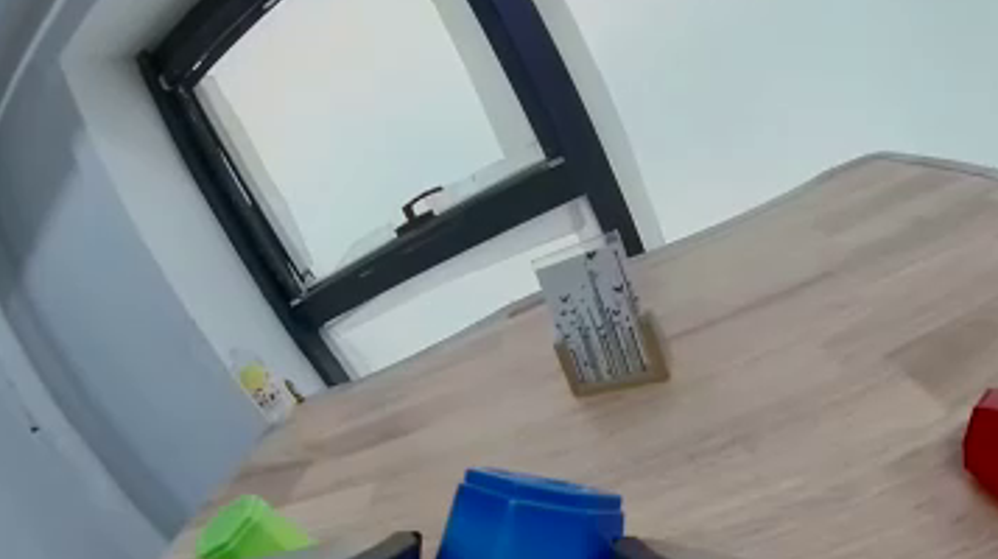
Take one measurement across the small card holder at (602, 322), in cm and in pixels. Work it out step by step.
Actual size ≈ 8.7 cm
Edges: (555, 337), (638, 304)
Size in the image = √((638 − 555)² + (337 − 304)²) = 89 px
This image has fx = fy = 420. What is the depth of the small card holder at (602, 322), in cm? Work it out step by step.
Depth = focal length × actual size ÷ size in the image = 420 × 8.7 ÷ 89 = 41.1 cm
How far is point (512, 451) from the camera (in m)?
0.397
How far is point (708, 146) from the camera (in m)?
0.888
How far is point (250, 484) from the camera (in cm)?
63.6
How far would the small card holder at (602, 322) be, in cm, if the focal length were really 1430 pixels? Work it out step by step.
Depth = focal length × actual size ÷ size in the image = 1430 × 8.7 ÷ 89 = 139.8 cm
